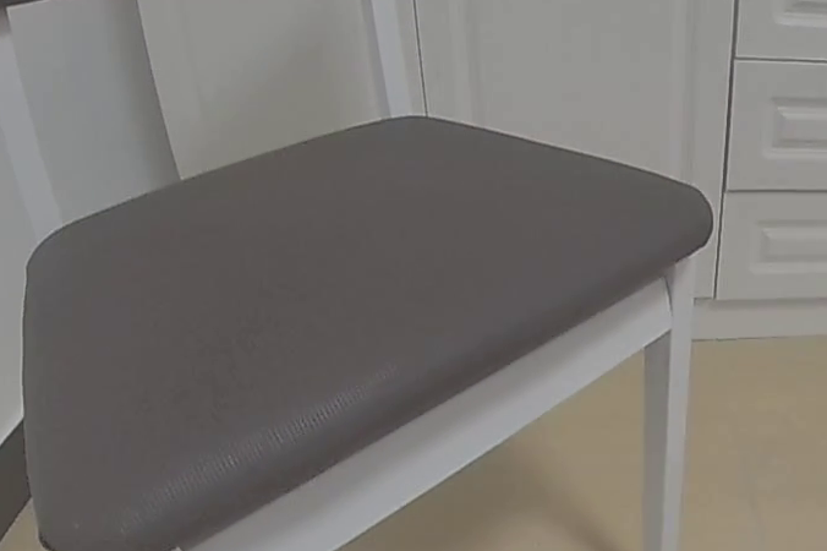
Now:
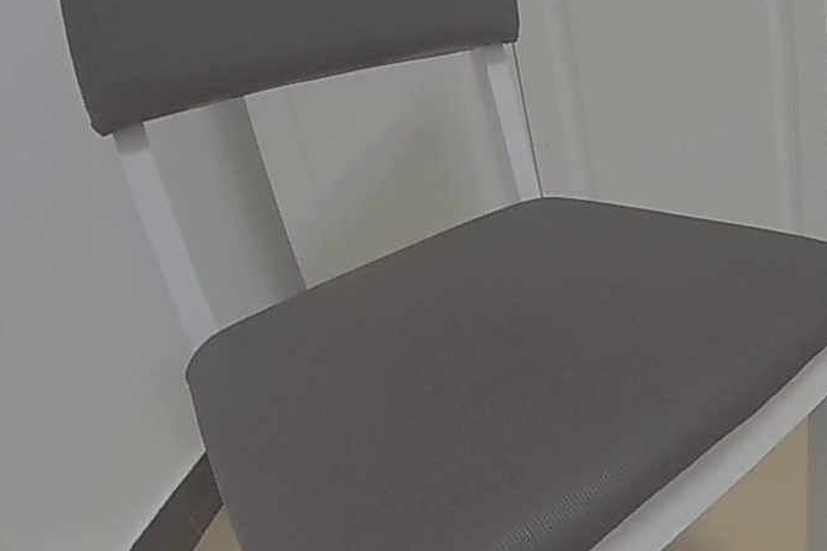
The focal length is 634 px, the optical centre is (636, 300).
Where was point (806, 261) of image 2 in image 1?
[649, 192]
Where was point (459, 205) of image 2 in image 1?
[343, 122]
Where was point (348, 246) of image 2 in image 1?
[216, 152]
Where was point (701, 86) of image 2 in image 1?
[599, 22]
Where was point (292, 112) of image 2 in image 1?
[181, 17]
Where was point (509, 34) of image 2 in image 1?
out of view
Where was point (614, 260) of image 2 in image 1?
[458, 177]
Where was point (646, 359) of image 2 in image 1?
[452, 271]
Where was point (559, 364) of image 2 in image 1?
[367, 270]
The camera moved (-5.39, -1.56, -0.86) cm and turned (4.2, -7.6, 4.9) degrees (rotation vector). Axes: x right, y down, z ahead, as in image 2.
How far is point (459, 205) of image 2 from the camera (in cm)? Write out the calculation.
Match in image 1: (343, 122)
Lens distortion: too large to triangulate
Depth ≈ 85.0 cm
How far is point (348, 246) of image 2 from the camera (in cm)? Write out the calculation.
Match in image 1: (216, 152)
Lens distortion: too large to triangulate
Depth ≈ 87.7 cm
